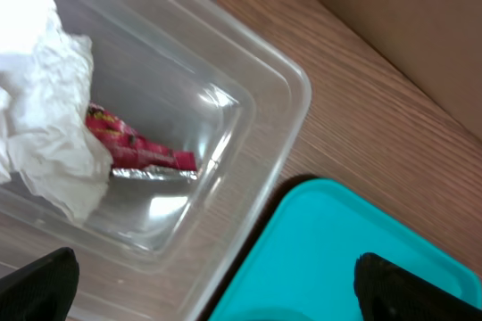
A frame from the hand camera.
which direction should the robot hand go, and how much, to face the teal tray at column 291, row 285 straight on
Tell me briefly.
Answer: 78 millimetres to the right and 179 millimetres down, roughly.
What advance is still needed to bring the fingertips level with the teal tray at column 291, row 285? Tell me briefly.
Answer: About 144 millimetres, forward only.
